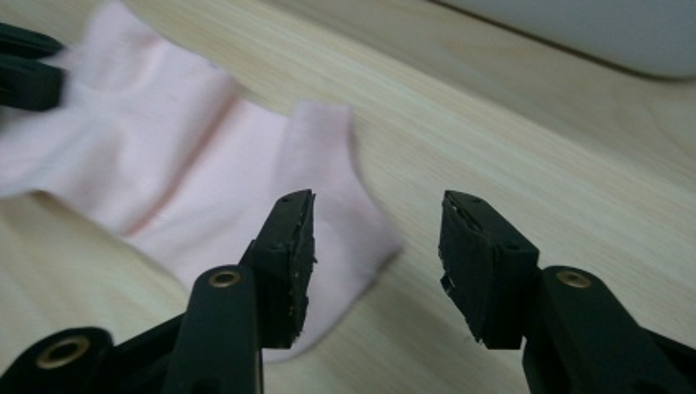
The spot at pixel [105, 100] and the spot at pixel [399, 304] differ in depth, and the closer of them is the spot at pixel [399, 304].
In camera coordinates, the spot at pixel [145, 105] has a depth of 15.8 centimetres.
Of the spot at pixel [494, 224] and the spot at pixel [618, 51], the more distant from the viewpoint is the spot at pixel [618, 51].
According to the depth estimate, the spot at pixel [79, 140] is 15.4 centimetres from the camera.
